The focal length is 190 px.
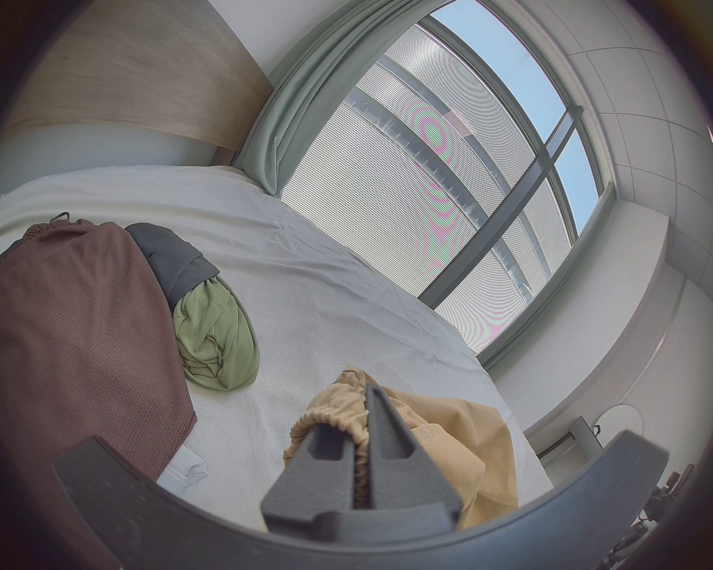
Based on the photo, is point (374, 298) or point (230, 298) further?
point (374, 298)

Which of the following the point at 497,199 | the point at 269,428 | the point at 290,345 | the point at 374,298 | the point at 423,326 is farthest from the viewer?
the point at 497,199

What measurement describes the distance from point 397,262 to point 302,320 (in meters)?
1.101

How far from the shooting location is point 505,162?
3.485 feet

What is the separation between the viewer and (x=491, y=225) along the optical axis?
123.3 centimetres

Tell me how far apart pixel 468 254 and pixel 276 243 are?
1340mm

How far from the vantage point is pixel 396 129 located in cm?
92.2

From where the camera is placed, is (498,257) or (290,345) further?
(498,257)

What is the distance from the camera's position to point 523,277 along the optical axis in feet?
4.657

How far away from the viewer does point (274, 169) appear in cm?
83.7

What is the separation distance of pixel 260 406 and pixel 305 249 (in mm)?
534

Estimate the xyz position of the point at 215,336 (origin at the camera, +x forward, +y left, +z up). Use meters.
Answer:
(0.178, 0.154, -0.055)

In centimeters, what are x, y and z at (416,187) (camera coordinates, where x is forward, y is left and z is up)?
(111.1, -38.4, 62.6)

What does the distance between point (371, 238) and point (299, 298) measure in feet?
3.060

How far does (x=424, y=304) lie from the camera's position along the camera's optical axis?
4.342 feet

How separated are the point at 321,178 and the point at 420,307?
0.983 meters

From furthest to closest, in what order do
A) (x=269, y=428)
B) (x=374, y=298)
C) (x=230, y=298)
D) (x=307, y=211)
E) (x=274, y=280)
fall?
(x=307, y=211) → (x=374, y=298) → (x=274, y=280) → (x=230, y=298) → (x=269, y=428)

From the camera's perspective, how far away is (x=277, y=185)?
3.046ft

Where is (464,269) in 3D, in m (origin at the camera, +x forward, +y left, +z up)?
(1.296, -0.799, 0.117)

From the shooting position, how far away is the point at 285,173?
90.0 centimetres

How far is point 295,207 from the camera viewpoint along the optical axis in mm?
1065

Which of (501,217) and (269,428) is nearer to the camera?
(269,428)

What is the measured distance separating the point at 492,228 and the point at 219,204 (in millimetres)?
1614
